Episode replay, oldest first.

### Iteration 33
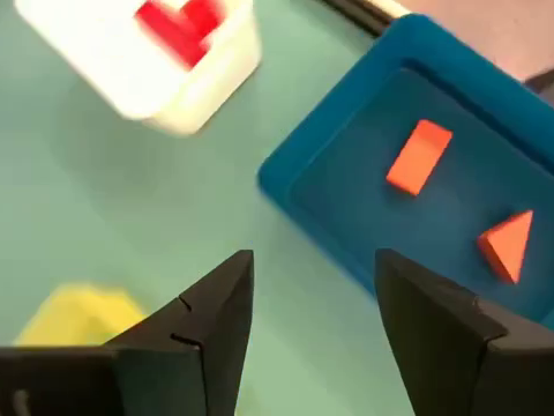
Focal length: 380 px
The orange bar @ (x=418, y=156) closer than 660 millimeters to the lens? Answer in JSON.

{"estimate": true}

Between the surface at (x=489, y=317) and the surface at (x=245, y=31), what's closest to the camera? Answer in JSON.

{"estimate": "surface at (x=489, y=317)"}

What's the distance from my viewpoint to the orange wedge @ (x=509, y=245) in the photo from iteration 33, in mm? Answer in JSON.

{"estimate_mm": 285}

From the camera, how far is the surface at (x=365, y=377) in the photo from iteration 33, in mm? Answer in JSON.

{"estimate_mm": 323}


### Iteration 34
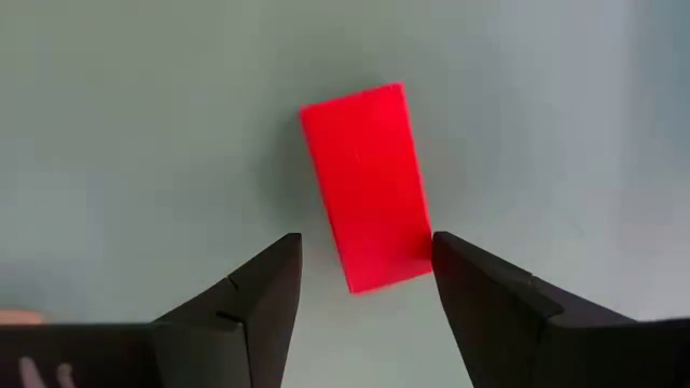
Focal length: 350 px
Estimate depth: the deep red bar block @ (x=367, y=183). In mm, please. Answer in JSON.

{"estimate_mm": 104}

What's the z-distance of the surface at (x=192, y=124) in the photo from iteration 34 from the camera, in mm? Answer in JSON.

{"estimate_mm": 117}


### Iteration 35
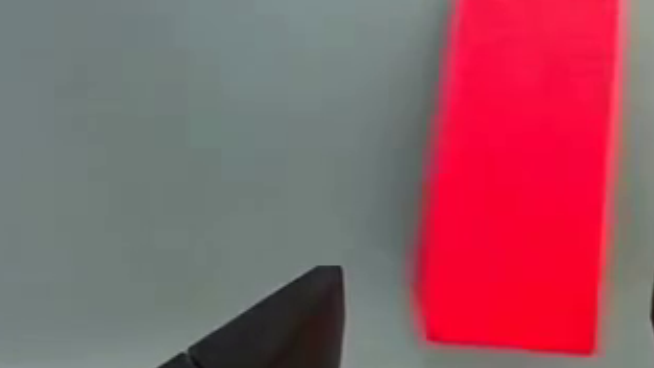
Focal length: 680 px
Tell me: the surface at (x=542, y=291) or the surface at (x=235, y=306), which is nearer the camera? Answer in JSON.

{"estimate": "surface at (x=542, y=291)"}

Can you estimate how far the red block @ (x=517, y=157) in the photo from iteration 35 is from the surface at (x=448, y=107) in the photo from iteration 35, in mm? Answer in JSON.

{"estimate_mm": 15}

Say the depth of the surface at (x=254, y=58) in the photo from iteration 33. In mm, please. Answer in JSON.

{"estimate_mm": 361}

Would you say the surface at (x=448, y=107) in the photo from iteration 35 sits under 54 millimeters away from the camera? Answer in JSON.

{"estimate": false}

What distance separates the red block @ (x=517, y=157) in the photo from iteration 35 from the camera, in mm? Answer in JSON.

{"estimate_mm": 119}

